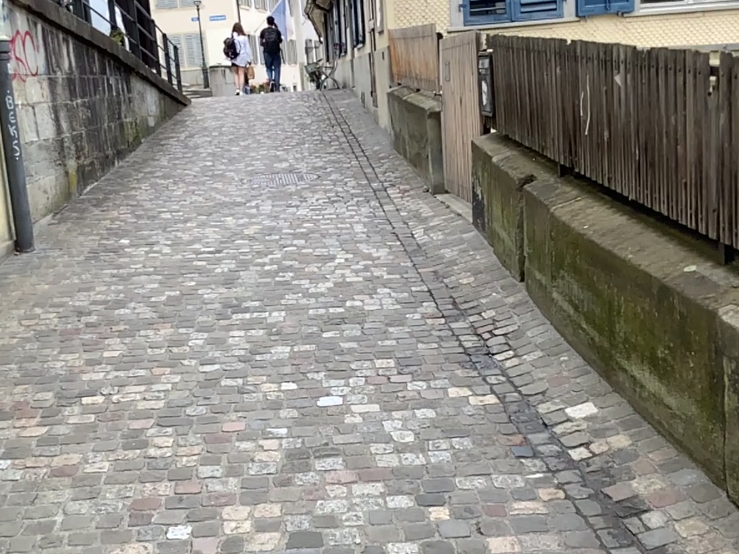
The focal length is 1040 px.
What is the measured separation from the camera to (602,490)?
3192 mm

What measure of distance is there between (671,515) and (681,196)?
3.56ft

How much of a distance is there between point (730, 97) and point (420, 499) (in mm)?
1524

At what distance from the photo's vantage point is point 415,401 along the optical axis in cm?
405

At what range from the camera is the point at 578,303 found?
4330 millimetres

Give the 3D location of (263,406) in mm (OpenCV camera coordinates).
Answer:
(-413, 507, 4059)

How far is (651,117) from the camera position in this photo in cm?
370

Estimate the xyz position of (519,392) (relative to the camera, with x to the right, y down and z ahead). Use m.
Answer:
(0.58, 0.45, 4.07)

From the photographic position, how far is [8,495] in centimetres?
333

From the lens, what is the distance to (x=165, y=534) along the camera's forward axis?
3042 millimetres

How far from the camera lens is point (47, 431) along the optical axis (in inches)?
153

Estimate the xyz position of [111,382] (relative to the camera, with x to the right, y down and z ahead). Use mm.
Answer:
(-1100, 450, 4432)

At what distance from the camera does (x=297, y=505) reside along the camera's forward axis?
321 centimetres

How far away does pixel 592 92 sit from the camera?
4.40m
